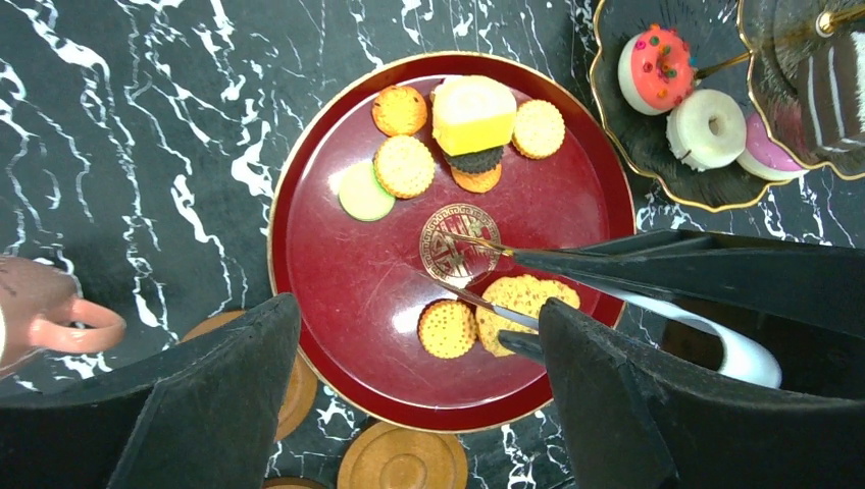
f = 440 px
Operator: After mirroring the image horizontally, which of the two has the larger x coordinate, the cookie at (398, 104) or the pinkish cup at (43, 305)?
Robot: the pinkish cup
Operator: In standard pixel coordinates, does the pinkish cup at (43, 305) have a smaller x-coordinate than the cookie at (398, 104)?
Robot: yes
